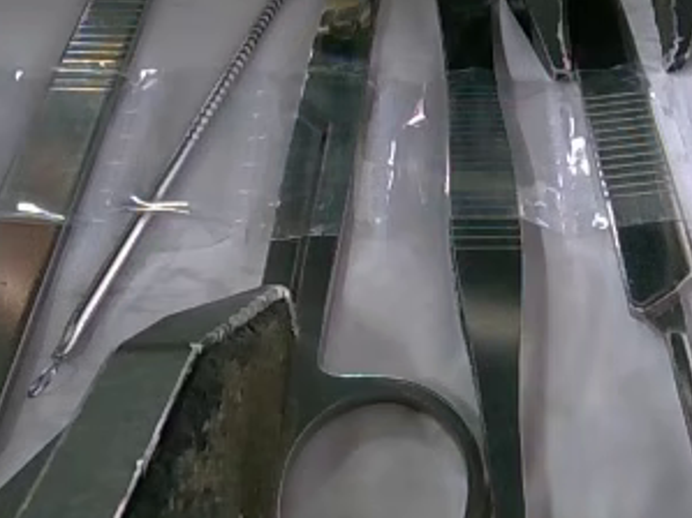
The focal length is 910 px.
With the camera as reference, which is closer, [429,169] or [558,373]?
[558,373]

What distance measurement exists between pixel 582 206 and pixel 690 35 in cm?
3.6

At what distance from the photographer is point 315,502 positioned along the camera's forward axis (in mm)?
97

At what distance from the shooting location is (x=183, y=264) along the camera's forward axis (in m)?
0.117

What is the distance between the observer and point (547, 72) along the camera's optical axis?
0.436ft

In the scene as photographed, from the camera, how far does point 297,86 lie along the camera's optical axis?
136mm

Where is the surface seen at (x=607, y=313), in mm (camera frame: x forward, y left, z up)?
(106, -31, -6)

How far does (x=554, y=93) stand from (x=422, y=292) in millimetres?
38

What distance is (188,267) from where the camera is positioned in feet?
0.384

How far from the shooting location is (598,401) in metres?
0.099

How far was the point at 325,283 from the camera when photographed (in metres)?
0.113

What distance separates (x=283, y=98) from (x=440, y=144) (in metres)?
0.025

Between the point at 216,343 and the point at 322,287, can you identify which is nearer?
the point at 216,343

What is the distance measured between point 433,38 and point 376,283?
4.6cm

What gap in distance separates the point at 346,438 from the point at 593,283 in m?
0.035

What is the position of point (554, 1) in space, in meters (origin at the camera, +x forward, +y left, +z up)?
(0.129, -0.030, 0.038)

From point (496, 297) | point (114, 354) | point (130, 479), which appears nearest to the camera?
point (130, 479)

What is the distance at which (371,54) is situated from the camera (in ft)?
0.458

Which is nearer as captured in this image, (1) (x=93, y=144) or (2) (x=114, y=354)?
(2) (x=114, y=354)

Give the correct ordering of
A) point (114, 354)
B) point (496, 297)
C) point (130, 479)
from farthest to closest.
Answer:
1. point (496, 297)
2. point (114, 354)
3. point (130, 479)

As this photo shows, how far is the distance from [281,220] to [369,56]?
0.034 m

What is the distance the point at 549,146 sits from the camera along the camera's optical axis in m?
0.123

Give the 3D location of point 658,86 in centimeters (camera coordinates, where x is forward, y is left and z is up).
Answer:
(13.0, -4.7, 2.6)
